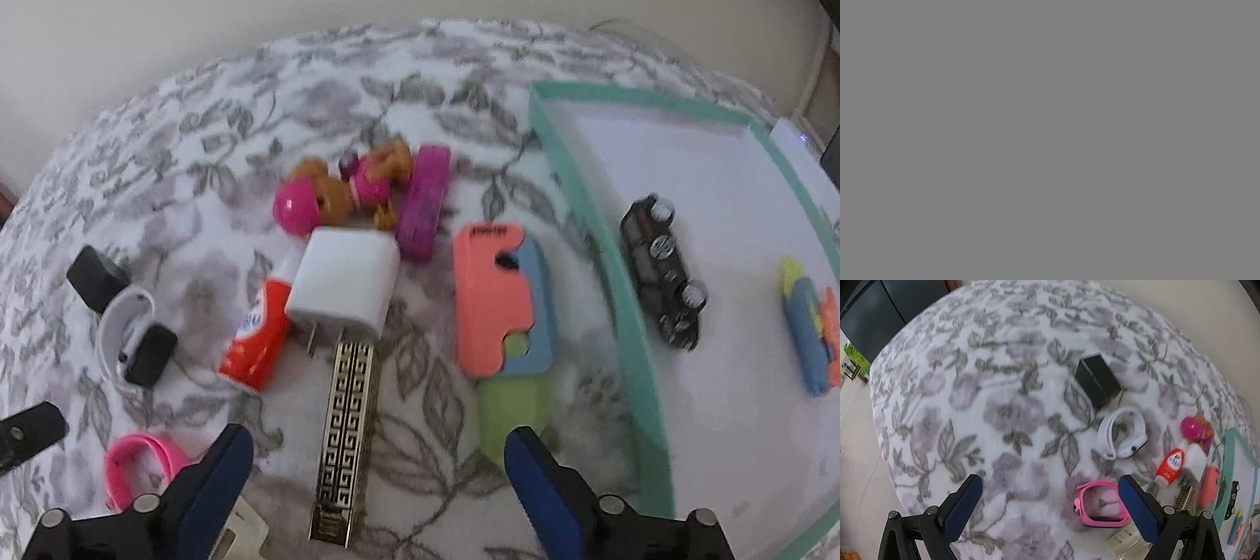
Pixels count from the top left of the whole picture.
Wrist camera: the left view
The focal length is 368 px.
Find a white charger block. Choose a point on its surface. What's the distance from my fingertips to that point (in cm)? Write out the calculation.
Where the fingertips would meet: at (378, 428), depth ≈ 12.9 cm
White charger block: at (345, 283), depth ≈ 15.2 cm
Ahead = object depth - fingertip depth = 15.2 - 12.9 = 2.3 cm
Right of the fingertips ≈ -1.4 cm
Down from the fingertips ≈ -5.5 cm
Distance = sqrt(ahead^2 + right^2 + down^2) = sqrt(2.3^2 + (-1.4)^2 + (-5.5)^2) = 6.1 cm
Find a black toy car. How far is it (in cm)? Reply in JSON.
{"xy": [662, 270], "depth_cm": 11.7}
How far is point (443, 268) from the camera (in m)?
0.174
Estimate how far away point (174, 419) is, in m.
0.171
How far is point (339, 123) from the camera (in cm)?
23.8
